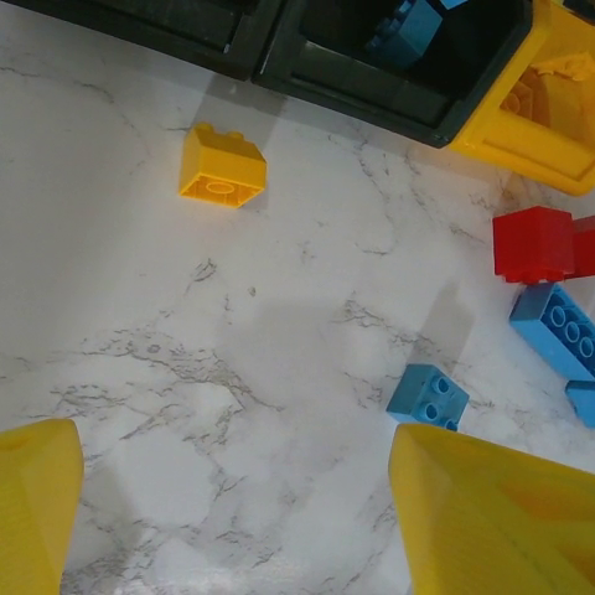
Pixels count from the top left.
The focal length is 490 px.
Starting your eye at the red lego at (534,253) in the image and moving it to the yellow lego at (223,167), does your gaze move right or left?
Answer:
left
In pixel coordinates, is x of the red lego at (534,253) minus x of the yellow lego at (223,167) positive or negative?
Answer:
positive
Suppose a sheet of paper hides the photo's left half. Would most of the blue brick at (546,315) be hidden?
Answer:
no
